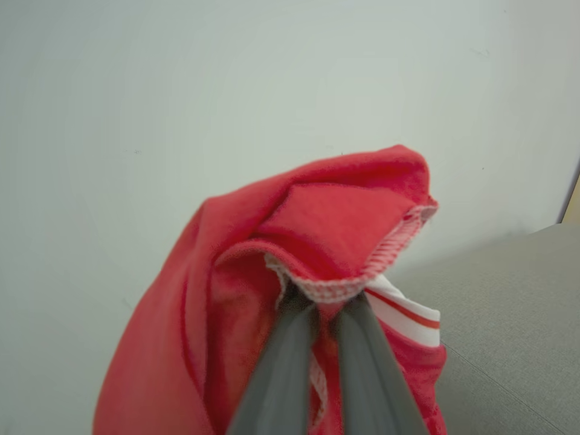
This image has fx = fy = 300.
Question: Please tell me the depth of the seat seen at (533, 338) as seen from the camera. Answer in cm. No need to be exact.
Answer: Around 44 cm.

Question: Okay, the surface at (524, 315) versus the surface at (43, 269): which one's closer to the camera?
Answer: Pretty sure it's the surface at (43, 269).

Question: Is the surface at (55, 61) less than 28 cm away from where the picture was taken?
Answer: no

Question: Camera-wise, the surface at (301, 112) or the surface at (95, 136), which is closer?
Answer: The surface at (95, 136) is nearer the lens.

Question: Say whether the surface at (300, 54) is located less than 30 cm from the camera that shot this.
Answer: no

